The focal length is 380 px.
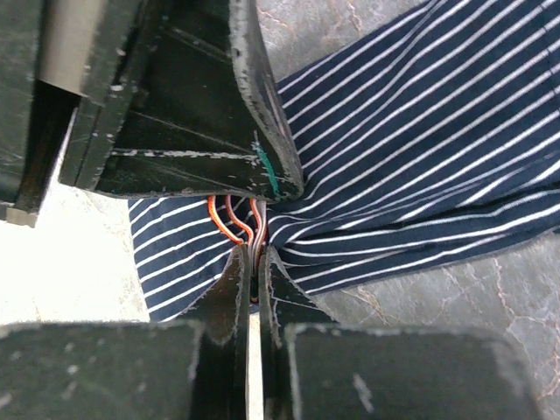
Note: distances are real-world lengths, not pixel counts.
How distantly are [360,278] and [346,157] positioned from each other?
0.163 feet

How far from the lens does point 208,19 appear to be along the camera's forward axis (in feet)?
0.26

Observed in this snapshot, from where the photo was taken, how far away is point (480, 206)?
145mm

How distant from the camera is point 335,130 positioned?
159 mm

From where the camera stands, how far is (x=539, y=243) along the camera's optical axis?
5.74 inches

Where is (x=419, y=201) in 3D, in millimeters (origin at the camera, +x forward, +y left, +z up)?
(148, -53, 3)

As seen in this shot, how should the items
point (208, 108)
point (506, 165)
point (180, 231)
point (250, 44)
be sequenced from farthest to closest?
point (180, 231) > point (506, 165) > point (208, 108) > point (250, 44)

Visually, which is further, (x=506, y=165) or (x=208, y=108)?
(x=506, y=165)

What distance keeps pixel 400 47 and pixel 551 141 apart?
0.215ft

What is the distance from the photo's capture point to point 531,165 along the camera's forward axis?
5.47 inches

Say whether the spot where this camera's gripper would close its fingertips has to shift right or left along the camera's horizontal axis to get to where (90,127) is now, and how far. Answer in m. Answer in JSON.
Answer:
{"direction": "left", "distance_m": 0.035}

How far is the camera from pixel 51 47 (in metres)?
0.06

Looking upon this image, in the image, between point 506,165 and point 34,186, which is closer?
point 34,186

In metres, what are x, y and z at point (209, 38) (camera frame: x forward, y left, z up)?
(0.083, 0.016, 0.038)

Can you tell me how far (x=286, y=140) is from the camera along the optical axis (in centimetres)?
12.2

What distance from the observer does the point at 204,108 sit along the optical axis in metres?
0.10

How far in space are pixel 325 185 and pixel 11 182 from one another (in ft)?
0.36

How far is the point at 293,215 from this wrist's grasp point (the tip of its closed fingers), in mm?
23

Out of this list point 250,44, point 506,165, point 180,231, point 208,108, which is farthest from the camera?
point 180,231

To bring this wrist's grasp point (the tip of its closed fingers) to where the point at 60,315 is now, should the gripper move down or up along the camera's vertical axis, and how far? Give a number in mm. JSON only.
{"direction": "down", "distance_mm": 38}

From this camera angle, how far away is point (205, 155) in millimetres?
118

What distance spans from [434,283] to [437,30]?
0.10 meters

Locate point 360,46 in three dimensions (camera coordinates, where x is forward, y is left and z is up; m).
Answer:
(0.159, -0.033, 0.068)

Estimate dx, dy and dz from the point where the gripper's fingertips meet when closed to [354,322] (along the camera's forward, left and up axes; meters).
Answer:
(0.010, -0.040, -0.030)

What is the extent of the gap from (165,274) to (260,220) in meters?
0.05

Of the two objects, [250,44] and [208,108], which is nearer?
[250,44]

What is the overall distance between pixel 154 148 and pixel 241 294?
0.05m
